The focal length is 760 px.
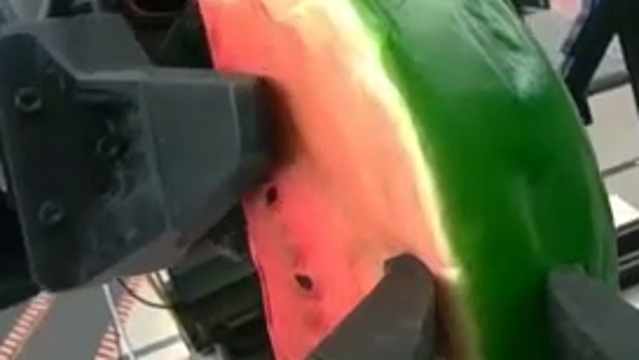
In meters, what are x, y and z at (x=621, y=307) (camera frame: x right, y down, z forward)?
(0.035, 0.015, 0.084)

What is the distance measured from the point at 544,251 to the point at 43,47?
11.0 cm

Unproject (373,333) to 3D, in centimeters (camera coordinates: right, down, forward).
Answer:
(0.6, 1.6, 8.0)

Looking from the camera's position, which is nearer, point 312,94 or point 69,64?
point 312,94

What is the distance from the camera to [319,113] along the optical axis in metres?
0.12

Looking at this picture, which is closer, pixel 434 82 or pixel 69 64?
pixel 434 82

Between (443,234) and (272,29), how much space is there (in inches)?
1.81

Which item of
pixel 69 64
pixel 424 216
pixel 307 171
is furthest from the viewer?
pixel 69 64

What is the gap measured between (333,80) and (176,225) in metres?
0.05

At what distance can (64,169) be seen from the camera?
164 mm

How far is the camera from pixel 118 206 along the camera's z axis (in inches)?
6.45

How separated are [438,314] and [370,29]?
39 millimetres

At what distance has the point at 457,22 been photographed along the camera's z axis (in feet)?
0.36

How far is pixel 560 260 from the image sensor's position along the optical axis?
0.10m

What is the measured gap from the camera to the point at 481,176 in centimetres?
9.9

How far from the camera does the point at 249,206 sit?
146 mm

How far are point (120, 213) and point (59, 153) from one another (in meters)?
0.02

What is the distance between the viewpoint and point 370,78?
103 mm

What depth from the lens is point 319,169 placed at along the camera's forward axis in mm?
122

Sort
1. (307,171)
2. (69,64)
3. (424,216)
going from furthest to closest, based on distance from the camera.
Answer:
(69,64)
(307,171)
(424,216)

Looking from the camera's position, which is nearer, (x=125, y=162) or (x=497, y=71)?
(x=497, y=71)

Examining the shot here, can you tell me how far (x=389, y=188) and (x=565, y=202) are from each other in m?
0.03

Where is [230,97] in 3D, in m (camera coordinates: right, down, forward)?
(-0.014, -0.014, 0.128)
